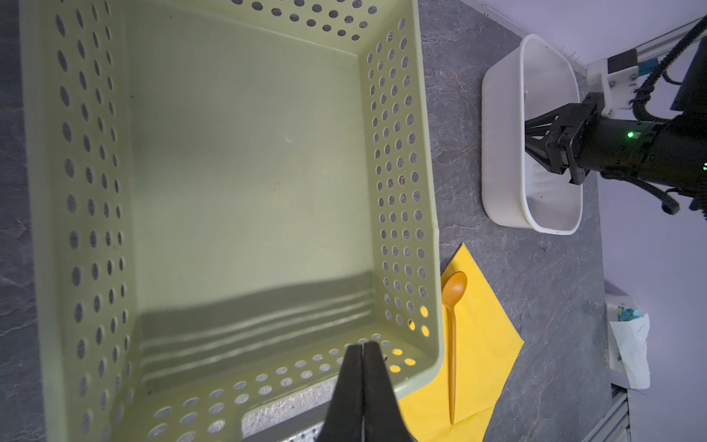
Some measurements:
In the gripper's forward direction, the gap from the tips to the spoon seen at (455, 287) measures eighteen centimetres.
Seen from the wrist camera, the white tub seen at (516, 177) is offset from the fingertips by twenty centimetres right.
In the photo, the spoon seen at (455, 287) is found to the right of the gripper.
